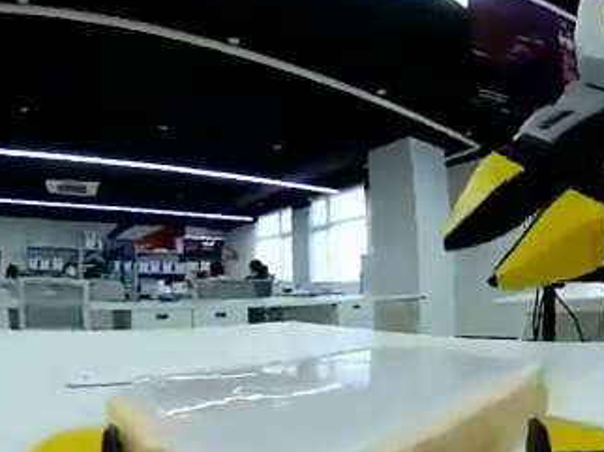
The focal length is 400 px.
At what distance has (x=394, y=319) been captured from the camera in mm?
4053

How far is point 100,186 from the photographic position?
18.236 ft

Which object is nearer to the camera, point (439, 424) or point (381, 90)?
point (439, 424)

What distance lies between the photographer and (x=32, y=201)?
16.741 feet

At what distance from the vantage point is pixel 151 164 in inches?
191.09

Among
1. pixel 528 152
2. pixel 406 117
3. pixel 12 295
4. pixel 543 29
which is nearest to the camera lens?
pixel 528 152

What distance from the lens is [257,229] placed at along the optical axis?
585.9 cm

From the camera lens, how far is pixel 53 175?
5.049 metres

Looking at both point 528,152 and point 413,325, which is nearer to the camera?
point 528,152

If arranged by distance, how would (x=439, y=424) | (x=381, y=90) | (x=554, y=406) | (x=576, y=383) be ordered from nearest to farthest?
(x=439, y=424) < (x=554, y=406) < (x=576, y=383) < (x=381, y=90)

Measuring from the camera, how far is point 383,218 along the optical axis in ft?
14.912

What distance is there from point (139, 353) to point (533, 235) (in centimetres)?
68.6

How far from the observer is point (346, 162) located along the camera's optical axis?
17.877ft

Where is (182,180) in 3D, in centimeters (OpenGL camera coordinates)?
(-177.7, 67.8, -570.6)

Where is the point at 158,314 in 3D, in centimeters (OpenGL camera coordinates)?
(-89.6, -53.8, -230.7)

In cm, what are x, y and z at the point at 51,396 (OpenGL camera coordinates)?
(-27.9, -18.3, -34.3)

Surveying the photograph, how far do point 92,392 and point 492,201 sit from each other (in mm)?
443

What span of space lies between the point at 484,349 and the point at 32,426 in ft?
2.134

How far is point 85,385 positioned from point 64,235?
6340 millimetres

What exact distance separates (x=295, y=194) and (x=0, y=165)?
4495 millimetres

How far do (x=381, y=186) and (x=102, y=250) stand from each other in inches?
160.18

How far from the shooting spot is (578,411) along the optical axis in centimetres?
25.6

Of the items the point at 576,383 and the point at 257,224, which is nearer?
the point at 576,383
